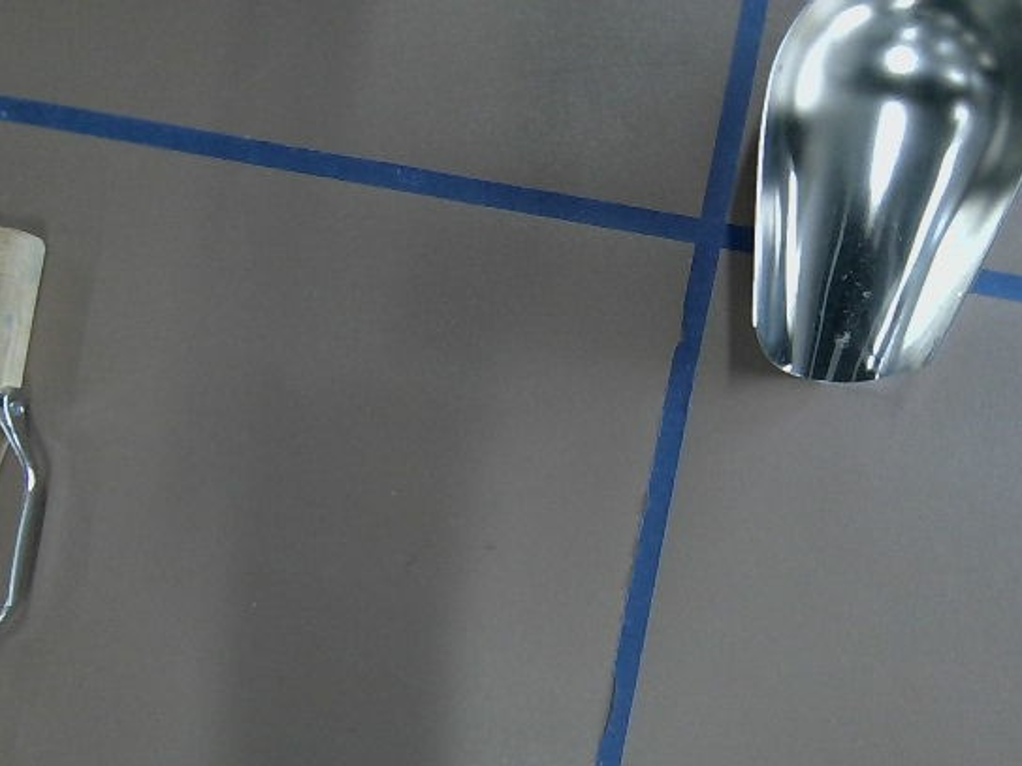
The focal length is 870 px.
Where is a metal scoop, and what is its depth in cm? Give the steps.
Pixel: (898, 170)
Edges: (757, 185), (1013, 194)
Span in pixels = √((1013 - 757)² + (194 - 185)²) = 256 px
Actual span ≈ 9.0 cm
Depth = focal length · actual span / span in pixels = 870 · 9.0 / 256 = 30.6 cm
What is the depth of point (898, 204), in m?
0.316
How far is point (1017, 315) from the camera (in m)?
0.344
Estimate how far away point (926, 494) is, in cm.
34.6
